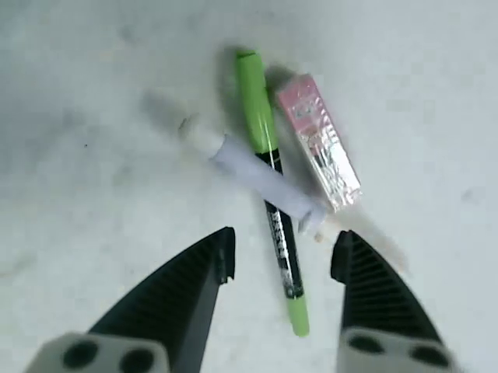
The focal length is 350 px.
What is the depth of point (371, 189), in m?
0.179
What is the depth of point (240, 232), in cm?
17.4
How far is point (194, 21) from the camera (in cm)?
14.2
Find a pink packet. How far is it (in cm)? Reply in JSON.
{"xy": [299, 99], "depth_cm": 15.0}
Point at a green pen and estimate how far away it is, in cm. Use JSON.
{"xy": [251, 81], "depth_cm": 14.5}
